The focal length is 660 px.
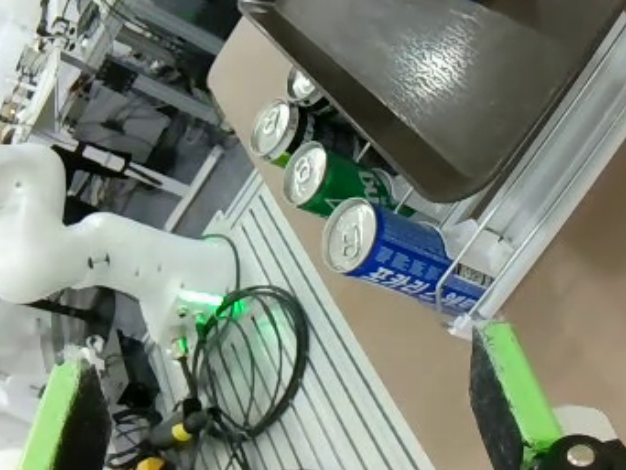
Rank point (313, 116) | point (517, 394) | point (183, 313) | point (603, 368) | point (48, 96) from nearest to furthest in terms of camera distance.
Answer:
point (517, 394) → point (603, 368) → point (313, 116) → point (183, 313) → point (48, 96)

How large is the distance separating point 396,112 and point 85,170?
3.185 metres

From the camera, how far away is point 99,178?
3.329 m

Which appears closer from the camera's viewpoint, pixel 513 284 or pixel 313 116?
pixel 513 284

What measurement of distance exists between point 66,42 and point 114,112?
2.316ft

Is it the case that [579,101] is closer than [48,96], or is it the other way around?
[579,101]

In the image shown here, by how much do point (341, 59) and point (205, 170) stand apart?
2.478 metres

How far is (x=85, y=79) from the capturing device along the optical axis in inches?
124.44

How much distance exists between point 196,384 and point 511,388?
95.7 centimetres

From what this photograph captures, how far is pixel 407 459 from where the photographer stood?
0.704 meters

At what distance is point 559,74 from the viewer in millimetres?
320

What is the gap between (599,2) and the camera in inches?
12.12

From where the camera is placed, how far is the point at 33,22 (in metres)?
3.144

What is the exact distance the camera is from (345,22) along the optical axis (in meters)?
0.505

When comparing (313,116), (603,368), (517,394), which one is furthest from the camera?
(313,116)

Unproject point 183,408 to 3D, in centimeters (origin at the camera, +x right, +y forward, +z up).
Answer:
(-19.3, 96.3, -26.2)

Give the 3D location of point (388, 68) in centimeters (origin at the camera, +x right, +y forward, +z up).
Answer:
(5.2, 44.3, 11.4)

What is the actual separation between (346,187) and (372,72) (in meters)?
0.088

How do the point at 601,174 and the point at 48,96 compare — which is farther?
the point at 48,96

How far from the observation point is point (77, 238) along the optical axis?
91.9 cm

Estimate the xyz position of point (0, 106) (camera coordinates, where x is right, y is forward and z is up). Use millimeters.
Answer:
(-1285, 2486, 503)

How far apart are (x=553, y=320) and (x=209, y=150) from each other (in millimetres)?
2694

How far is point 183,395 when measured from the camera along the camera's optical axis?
1050mm
